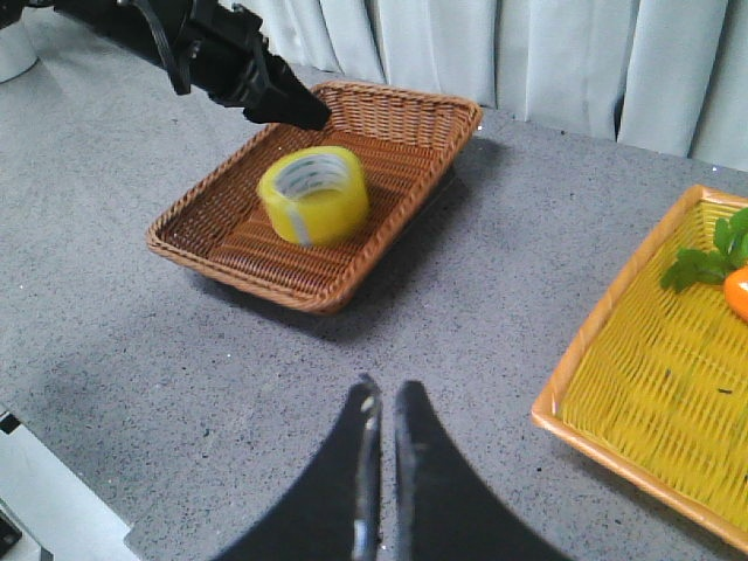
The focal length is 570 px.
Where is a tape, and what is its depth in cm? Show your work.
Position in the image: (312, 189)
Edge pixels: (267, 213), (363, 181)
Size in the image = √((363 - 267)² + (213 - 181)²) = 101 px
Real size ≈ 10.7 cm
Depth = focal length × real size / size in the image = 570 × 10.7 / 101 = 60.4 cm
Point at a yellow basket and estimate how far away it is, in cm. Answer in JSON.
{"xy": [645, 394], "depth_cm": 43.7}
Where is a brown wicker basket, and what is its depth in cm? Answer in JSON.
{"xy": [406, 134], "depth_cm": 71.3}
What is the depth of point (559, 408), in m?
0.389
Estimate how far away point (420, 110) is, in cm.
68.9
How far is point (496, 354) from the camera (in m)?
0.497
